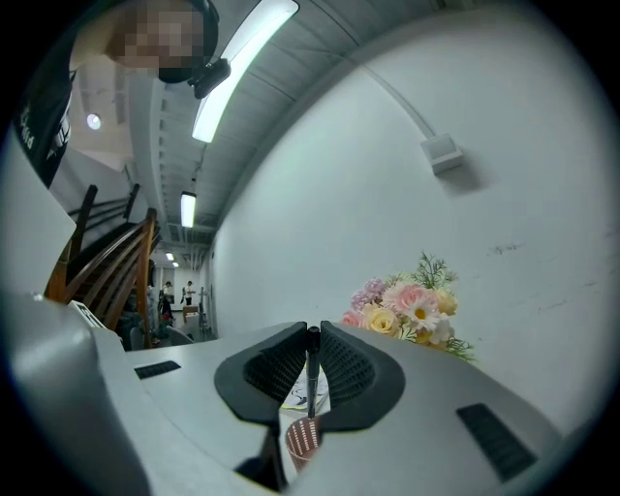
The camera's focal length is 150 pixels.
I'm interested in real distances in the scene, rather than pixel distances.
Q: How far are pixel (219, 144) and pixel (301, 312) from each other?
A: 1.938 metres
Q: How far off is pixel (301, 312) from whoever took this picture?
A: 0.629 metres
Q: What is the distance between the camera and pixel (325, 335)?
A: 0.096 metres
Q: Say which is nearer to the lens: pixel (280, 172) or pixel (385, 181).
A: Pixel (385, 181)
